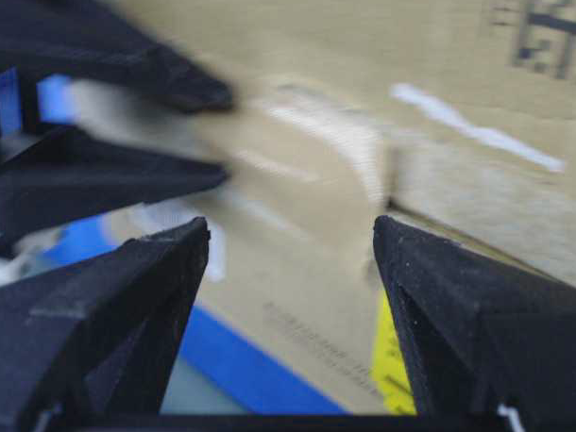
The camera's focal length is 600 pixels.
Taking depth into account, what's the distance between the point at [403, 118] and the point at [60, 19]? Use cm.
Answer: About 9.1 centimeters.
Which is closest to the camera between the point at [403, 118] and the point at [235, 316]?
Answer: Pretty sure it's the point at [403, 118].
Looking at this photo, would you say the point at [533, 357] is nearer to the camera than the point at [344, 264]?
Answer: yep
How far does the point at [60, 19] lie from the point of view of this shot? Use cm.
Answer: Close to 15.3 centimeters.
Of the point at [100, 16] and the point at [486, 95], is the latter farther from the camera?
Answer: nope
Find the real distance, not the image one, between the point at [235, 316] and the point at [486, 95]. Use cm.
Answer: I'd say 14.0 centimeters.
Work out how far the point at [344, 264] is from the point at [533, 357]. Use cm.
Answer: Roughly 10.8 centimeters.
